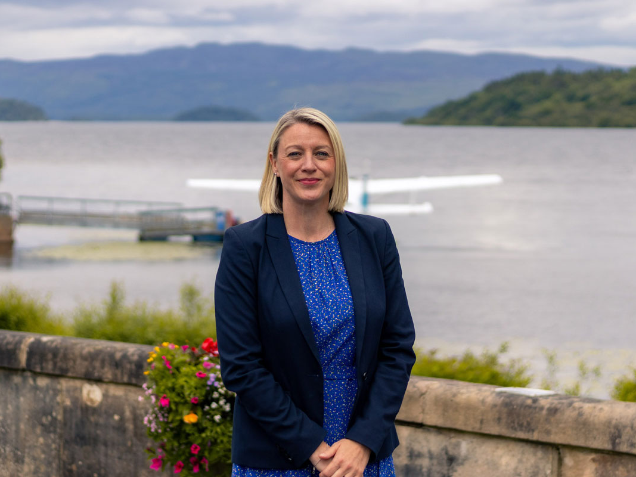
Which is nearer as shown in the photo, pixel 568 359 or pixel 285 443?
pixel 285 443

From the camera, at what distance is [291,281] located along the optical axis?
247cm

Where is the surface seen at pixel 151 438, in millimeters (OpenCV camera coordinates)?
(-792, 949, 4060)

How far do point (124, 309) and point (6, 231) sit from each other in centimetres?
4571

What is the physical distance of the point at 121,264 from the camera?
48476 millimetres

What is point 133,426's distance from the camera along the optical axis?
416 cm

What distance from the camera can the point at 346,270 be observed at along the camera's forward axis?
8.33 feet

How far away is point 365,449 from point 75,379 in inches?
91.9

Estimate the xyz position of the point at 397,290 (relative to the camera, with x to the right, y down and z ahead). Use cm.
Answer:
(24, 16, 259)

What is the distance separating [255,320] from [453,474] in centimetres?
160

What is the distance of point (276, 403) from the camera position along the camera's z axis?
2.37 meters

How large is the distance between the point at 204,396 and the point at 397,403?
1.42m

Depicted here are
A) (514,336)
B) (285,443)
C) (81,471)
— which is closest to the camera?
(285,443)

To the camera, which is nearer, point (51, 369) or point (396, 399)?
point (396, 399)

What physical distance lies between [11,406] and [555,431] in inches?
109

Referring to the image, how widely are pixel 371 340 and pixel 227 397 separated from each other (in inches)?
54.5

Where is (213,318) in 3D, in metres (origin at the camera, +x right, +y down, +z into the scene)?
(-1.17, 0.89, 9.60)

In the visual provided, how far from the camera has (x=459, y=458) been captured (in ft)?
11.8

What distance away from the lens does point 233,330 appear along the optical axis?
95.1 inches

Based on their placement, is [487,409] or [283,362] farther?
[487,409]

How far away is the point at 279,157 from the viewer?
2.55 m

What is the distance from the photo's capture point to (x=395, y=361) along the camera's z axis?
2.53 m

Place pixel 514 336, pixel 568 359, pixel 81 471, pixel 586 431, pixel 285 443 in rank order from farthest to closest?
pixel 514 336, pixel 568 359, pixel 81 471, pixel 586 431, pixel 285 443
